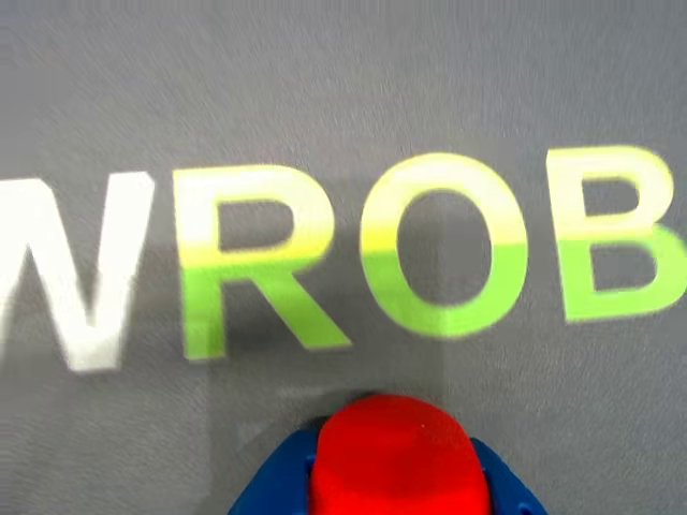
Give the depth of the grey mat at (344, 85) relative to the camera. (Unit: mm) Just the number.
111
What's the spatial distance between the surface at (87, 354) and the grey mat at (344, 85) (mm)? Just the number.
103
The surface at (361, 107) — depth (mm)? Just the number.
110
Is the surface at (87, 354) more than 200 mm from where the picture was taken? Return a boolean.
false
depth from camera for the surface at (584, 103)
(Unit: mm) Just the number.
117
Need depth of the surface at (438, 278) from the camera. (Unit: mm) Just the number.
107
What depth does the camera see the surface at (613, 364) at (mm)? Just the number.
109
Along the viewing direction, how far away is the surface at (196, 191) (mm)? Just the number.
104
